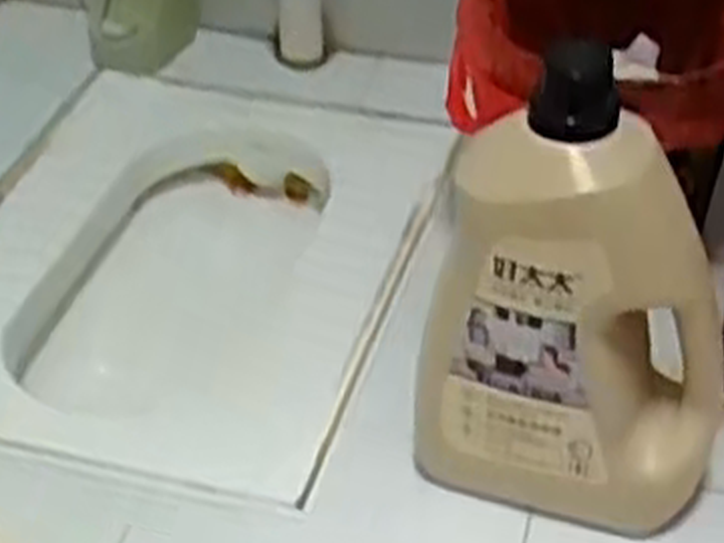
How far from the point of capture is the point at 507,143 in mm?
846

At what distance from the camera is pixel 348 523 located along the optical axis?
1.040m

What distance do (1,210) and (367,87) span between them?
39.4 cm

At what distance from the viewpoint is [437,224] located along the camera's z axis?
0.861 m

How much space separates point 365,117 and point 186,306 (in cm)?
27.2

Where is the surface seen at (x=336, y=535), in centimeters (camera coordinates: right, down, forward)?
(-2.0, 20.9, 104.5)

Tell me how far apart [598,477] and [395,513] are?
167 millimetres

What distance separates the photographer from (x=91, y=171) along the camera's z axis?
1381 mm

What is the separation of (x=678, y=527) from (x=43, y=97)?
786 mm

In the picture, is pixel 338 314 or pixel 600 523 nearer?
pixel 600 523

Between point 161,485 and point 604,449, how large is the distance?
35.5 centimetres

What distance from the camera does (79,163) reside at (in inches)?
54.26

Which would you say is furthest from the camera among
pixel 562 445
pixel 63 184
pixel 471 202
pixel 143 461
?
pixel 63 184

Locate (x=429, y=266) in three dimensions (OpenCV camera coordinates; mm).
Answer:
(45, -3, 886)

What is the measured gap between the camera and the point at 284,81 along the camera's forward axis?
1422 millimetres

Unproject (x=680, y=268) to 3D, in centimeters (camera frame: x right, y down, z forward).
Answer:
(21.3, -0.2, 87.8)

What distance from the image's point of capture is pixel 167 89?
1431 millimetres

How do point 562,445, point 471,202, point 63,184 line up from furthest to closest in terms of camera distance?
1. point 63,184
2. point 562,445
3. point 471,202

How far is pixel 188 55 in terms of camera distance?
1435mm

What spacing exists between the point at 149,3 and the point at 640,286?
29.42 inches

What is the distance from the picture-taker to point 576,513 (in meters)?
0.998

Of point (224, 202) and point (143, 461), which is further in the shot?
point (224, 202)

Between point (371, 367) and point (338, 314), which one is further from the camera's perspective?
point (338, 314)
